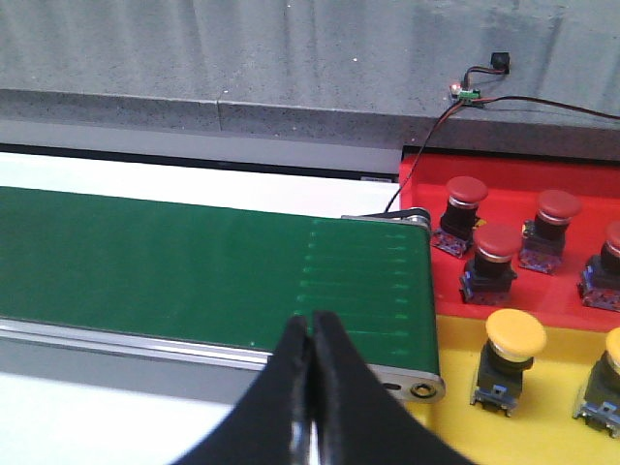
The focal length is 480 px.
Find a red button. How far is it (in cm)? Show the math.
Location: (468, 189)
Opposite edges: (448, 189), (487, 189)
Size in the image = 487 - 448 = 39 px
Real size: about 3.6 cm
Depth = focal length * real size / size in the image = 480 * 3.6 / 39 = 44.3 cm
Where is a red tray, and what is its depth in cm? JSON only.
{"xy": [515, 181], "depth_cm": 56.6}
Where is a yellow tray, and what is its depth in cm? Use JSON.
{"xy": [541, 433], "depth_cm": 33.9}
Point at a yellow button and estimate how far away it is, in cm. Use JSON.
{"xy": [513, 329], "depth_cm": 31.5}
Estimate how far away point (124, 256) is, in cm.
38.2
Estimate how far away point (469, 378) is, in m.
0.374
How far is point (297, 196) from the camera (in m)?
0.570
